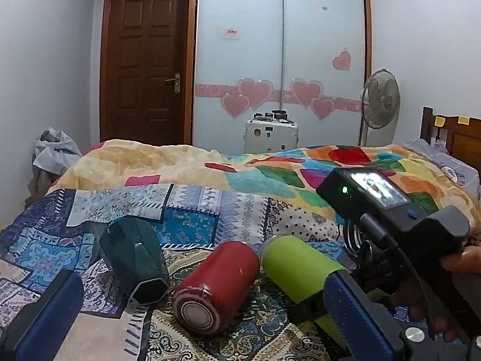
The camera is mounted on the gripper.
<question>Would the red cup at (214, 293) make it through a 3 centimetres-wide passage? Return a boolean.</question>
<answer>false</answer>
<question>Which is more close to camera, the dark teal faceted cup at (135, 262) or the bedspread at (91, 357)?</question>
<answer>bedspread</answer>
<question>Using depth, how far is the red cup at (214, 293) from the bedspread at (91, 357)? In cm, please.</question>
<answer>12.8</answer>
